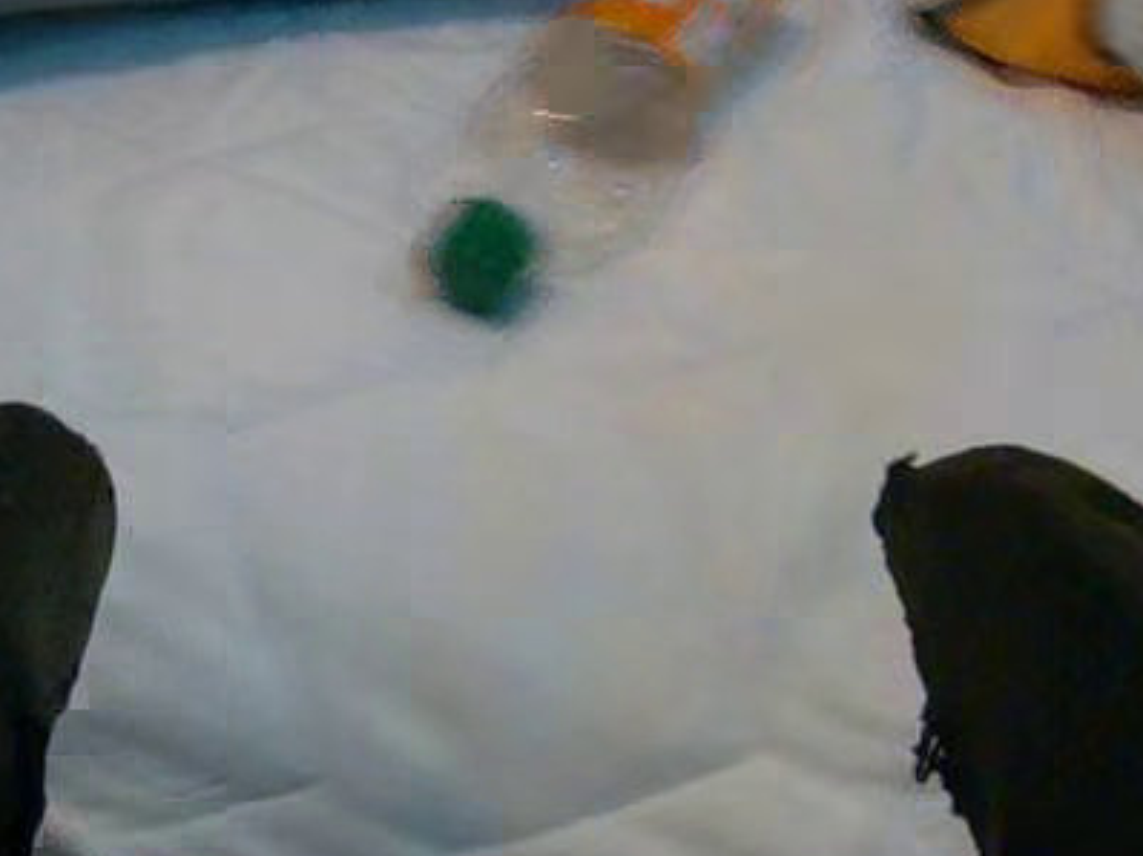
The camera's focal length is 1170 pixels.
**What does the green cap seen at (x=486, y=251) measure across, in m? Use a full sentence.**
Side to side, the width of the green cap seen at (x=486, y=251) is about 0.030 meters.

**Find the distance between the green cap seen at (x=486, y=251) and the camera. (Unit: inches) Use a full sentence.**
The camera sees the green cap seen at (x=486, y=251) at a depth of 12.4 inches.

